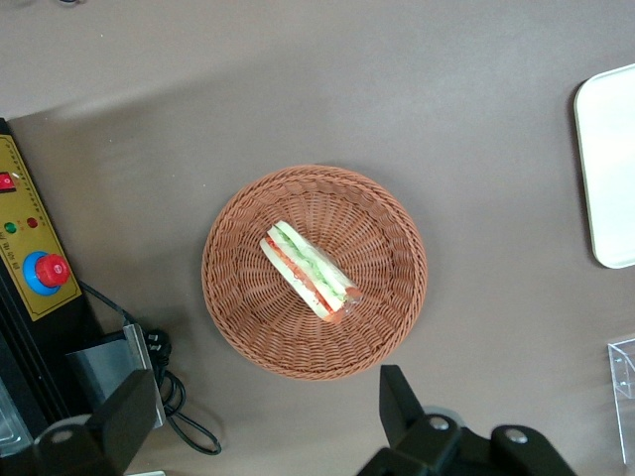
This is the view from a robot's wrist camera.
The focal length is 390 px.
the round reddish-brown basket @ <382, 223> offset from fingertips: 9.7 centimetres right, 1.9 centimetres up, 35.9 centimetres forward
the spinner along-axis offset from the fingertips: no spinner visible
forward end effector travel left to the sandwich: 28.8 centimetres
